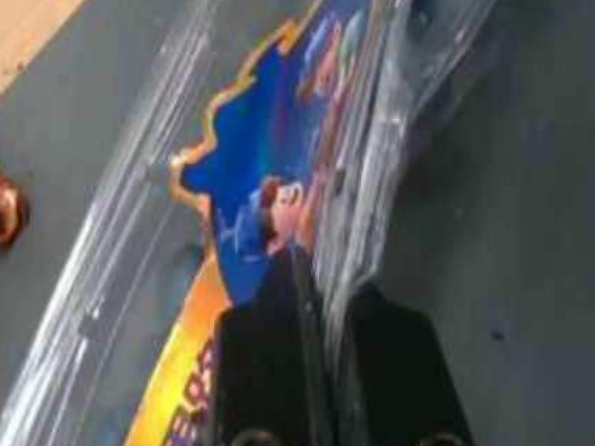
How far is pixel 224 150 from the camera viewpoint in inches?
6.21

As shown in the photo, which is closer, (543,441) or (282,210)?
(543,441)

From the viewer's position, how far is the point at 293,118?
151 millimetres

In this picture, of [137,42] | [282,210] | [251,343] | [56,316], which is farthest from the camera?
[137,42]

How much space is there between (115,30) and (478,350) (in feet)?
0.809

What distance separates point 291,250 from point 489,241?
4.0cm

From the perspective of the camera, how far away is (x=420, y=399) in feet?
0.333

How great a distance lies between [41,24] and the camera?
0.422 meters

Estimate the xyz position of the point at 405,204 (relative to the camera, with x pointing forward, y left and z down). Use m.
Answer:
(0.158, -0.024, -0.003)

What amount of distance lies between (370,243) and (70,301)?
5.63 inches

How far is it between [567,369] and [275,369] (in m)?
0.051

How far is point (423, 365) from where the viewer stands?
10.8 cm

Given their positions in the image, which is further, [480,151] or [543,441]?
[480,151]

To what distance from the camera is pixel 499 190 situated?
5.61 inches

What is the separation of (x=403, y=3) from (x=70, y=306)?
14.9 centimetres

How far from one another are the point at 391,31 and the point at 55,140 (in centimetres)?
21.9

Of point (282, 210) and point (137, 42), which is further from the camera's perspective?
point (137, 42)

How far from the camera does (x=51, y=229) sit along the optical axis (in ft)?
0.911

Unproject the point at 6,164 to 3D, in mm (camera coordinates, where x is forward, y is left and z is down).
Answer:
(345, 152, -22)

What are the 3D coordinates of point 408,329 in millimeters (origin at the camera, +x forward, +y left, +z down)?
(116, -18, 14)

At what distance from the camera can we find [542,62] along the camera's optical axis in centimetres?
15.0

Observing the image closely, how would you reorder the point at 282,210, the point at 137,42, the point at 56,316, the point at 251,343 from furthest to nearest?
the point at 137,42 → the point at 56,316 → the point at 282,210 → the point at 251,343

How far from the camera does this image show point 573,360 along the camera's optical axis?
11.7 centimetres
